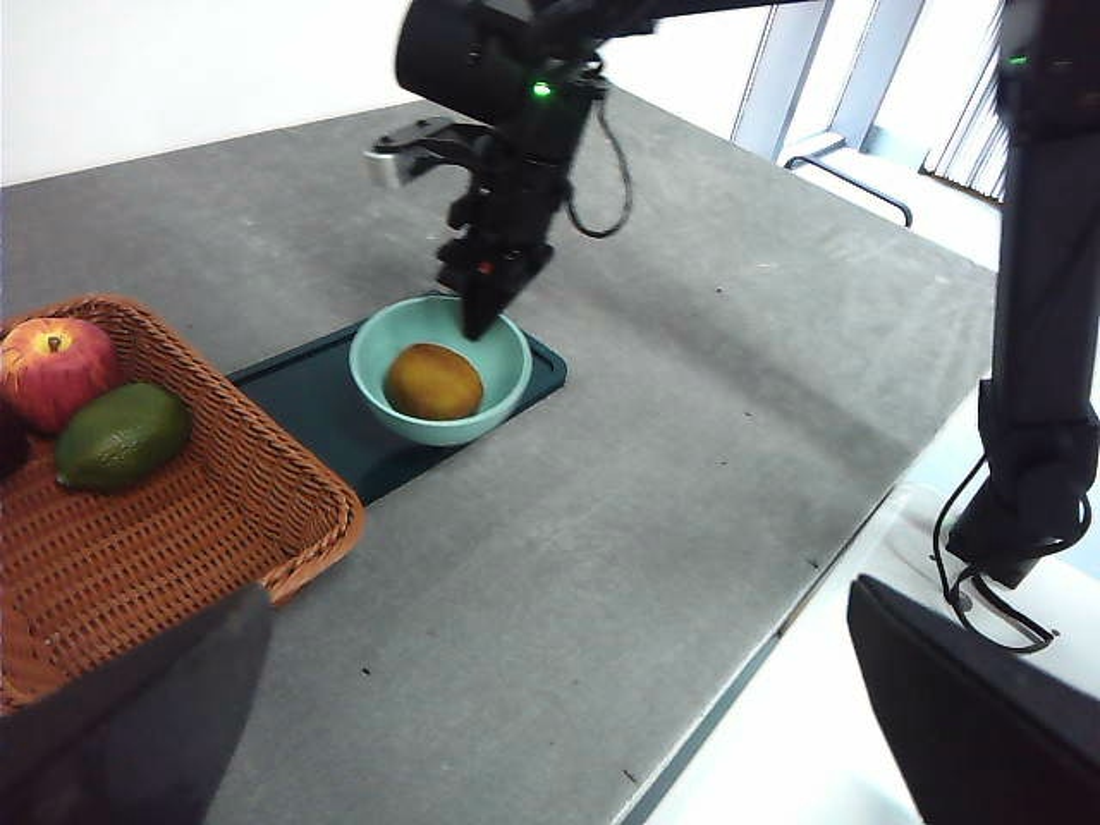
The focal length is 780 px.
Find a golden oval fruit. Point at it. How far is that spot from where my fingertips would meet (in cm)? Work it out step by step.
Where the fingertips would meet: pixel (569, 601), depth ≈ 12.3 cm
Golden oval fruit: pixel (432, 380), depth ≈ 56.7 cm
Ahead = object depth - fingertip depth = 56.7 - 12.3 = 44.4 cm
Right of the fingertips ≈ -9.6 cm
Down from the fingertips ≈ -5.4 cm
Distance = √(ahead² + right² + down²) = √(44.4² + (-9.6)² + (-5.4)²) = 45.7 cm
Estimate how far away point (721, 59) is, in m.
1.716
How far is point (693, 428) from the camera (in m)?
0.655
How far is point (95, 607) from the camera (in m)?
0.438
